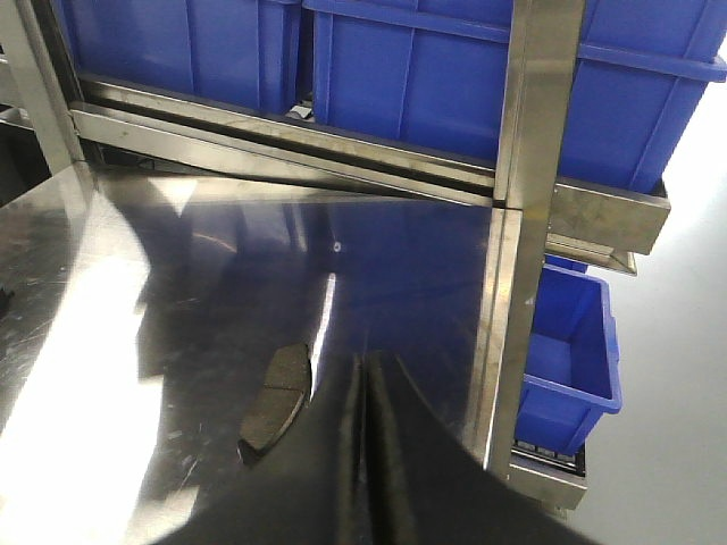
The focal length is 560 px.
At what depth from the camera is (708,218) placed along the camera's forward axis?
83.84 inches

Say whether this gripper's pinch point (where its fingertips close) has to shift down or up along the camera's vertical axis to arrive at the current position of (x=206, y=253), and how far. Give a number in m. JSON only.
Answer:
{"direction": "up", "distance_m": 0.030}

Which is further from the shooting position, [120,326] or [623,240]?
[623,240]

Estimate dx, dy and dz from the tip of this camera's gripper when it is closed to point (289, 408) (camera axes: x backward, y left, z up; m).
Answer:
(-0.281, 0.053, -0.080)

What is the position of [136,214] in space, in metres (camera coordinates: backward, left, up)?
(-0.665, 0.267, 0.047)

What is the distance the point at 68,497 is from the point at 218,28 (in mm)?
581

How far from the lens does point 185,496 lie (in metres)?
0.361

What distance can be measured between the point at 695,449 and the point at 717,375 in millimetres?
280

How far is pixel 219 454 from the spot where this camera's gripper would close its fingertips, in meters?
0.303

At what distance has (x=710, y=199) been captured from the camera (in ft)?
7.368

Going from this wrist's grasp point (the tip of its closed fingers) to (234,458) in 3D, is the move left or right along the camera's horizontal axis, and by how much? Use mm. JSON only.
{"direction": "left", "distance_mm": 87}

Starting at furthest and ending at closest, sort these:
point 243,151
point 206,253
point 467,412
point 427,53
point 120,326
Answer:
point 243,151
point 427,53
point 206,253
point 120,326
point 467,412

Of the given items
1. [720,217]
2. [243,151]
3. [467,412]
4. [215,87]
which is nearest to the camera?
[467,412]

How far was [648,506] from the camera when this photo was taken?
1.196 meters

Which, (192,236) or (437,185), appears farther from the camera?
(437,185)

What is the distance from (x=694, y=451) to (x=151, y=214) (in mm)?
1299

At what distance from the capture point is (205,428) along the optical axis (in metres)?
0.404

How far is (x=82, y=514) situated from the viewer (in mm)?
352

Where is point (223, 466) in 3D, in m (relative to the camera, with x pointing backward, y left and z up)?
(-0.378, 0.094, -0.143)

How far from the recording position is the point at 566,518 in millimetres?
1168

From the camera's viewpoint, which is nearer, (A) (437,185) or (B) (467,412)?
(B) (467,412)

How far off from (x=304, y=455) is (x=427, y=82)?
0.662 m

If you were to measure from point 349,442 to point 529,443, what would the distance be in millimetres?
1077

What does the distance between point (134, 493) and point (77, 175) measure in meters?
0.525

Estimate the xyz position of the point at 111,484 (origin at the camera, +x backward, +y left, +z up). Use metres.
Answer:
(-0.368, 0.163, -0.150)

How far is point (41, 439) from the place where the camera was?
1.308 feet

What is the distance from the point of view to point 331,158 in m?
0.729
